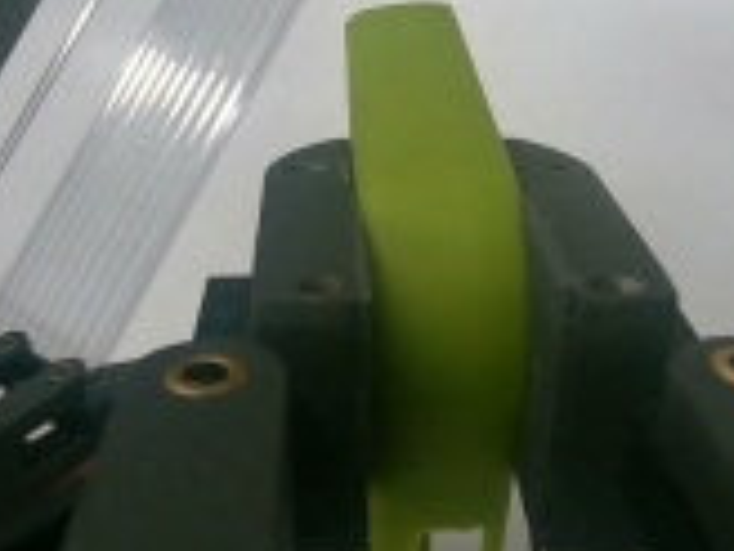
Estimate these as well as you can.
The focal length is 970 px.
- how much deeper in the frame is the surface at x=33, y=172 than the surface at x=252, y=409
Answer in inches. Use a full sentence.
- Along the optical axis, the surface at x=33, y=172 is offset behind the surface at x=252, y=409 by 11.4 inches.
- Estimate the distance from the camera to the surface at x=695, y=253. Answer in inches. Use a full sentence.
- The depth of the surface at x=695, y=253 is 9.0 inches.
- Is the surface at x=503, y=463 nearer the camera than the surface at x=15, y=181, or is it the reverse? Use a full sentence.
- Of the surface at x=503, y=463 and the surface at x=15, y=181, the camera is closer to the surface at x=503, y=463.
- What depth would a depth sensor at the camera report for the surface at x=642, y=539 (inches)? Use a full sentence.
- In this image, the depth of the surface at x=642, y=539 is roughly 3.3 inches.
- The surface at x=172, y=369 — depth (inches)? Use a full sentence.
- Relative to the camera, the surface at x=172, y=369 sits at a depth of 3.0 inches.
